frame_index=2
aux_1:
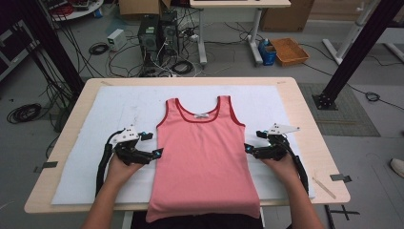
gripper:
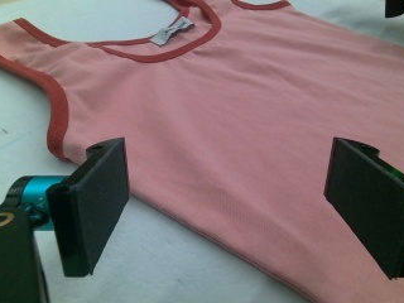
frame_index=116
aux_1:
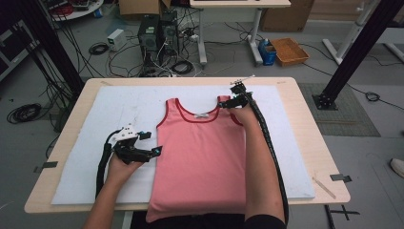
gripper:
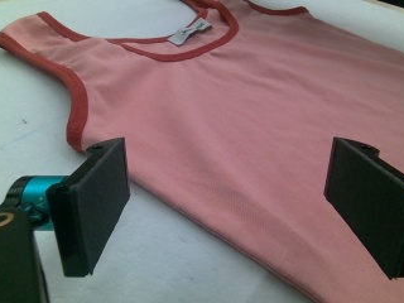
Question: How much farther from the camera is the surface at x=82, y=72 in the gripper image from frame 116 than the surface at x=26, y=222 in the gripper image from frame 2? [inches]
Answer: 5.9

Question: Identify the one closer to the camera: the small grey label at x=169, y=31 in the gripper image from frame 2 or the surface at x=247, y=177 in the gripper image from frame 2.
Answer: surface at x=247, y=177 in the gripper image from frame 2

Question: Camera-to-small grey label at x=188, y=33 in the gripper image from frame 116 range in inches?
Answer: 11.1

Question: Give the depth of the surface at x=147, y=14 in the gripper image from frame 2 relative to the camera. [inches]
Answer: 12.7

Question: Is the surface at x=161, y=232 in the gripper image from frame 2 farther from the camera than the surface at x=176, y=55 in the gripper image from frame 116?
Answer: nope

